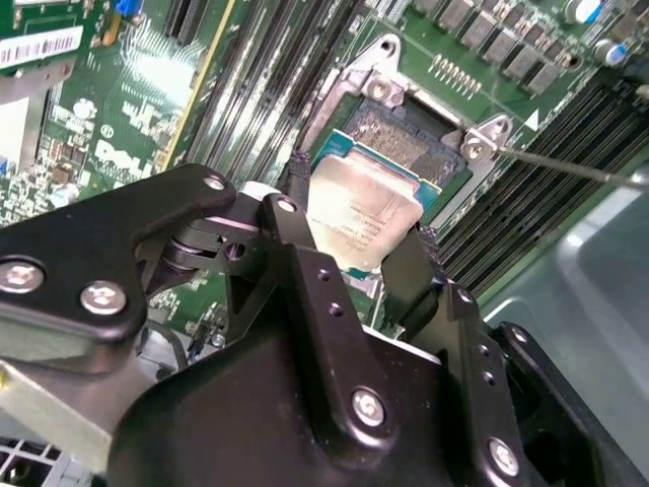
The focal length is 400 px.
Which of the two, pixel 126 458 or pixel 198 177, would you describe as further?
pixel 198 177

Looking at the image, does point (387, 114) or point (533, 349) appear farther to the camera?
point (387, 114)

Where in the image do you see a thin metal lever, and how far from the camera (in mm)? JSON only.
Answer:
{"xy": [578, 170], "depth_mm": 125}

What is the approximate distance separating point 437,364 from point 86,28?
0.141 meters

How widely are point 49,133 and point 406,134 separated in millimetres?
151

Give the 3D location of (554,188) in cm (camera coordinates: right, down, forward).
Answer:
(10.1, -2.3, 17.4)

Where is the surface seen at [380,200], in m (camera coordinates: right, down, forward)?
(0.021, -0.015, 0.143)

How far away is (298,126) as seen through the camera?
163mm

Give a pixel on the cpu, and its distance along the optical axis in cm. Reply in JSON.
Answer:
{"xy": [361, 207], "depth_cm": 14.5}

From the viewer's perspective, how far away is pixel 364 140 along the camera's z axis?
0.535 feet

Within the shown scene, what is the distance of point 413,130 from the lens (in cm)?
16.1

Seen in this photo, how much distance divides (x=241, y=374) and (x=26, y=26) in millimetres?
103

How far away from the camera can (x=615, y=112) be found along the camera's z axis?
0.153m

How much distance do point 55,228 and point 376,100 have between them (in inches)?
4.77

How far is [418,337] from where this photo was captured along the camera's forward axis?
0.376ft

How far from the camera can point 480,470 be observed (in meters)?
0.062

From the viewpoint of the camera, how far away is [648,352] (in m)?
0.138

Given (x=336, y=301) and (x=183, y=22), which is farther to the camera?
(x=183, y=22)

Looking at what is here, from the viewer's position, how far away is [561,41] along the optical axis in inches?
5.65
